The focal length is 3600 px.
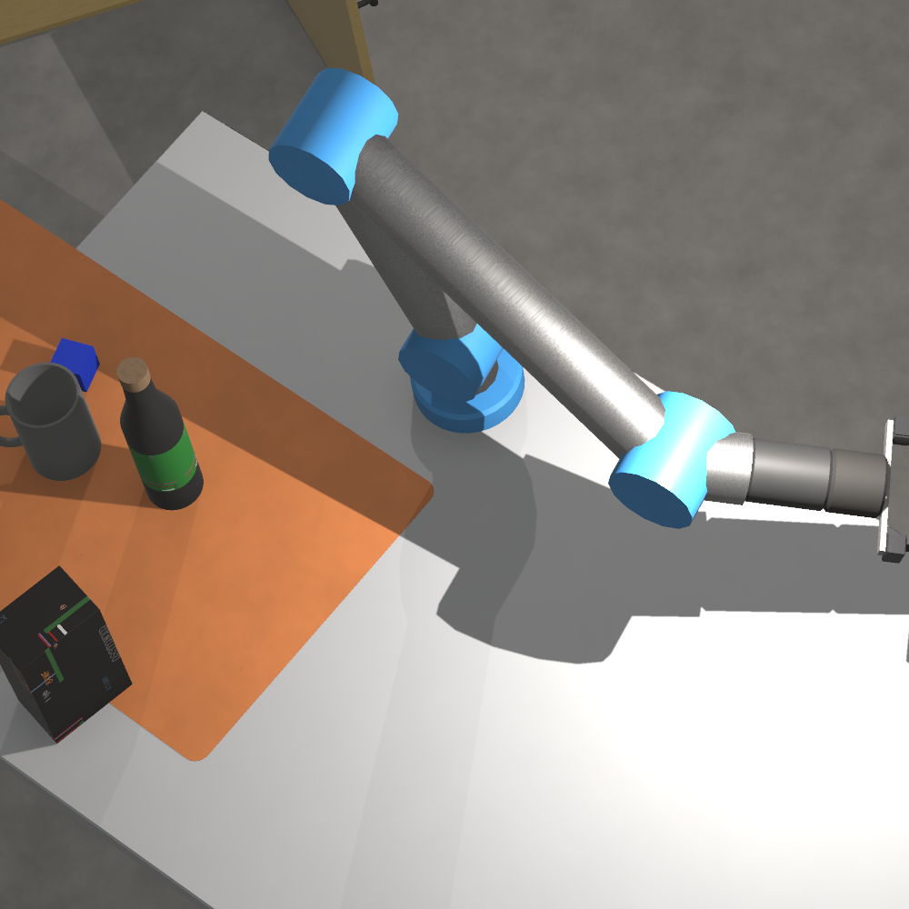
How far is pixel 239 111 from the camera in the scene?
4.900 m

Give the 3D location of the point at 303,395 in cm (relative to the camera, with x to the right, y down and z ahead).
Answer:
(-15.6, -6.1, 371.5)

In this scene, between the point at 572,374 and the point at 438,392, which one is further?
the point at 438,392

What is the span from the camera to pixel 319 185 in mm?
3372

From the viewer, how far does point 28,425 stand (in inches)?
141.87

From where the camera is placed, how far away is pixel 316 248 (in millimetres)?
3801

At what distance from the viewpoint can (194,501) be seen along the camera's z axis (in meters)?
3.667

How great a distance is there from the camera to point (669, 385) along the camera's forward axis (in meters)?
4.615

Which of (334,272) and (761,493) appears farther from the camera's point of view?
(334,272)

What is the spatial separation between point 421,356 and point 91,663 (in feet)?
1.465

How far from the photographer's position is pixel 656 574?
140.48 inches

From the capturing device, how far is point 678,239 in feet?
15.491

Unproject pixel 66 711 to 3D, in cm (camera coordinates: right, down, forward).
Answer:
(-37.9, 25.1, 351.9)

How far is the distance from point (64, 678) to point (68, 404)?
1.164 ft

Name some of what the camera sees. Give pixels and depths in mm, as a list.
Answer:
- box (59,654): 3435 mm

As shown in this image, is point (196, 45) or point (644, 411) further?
point (196, 45)

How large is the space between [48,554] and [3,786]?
85.8cm

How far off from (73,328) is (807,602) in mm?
836
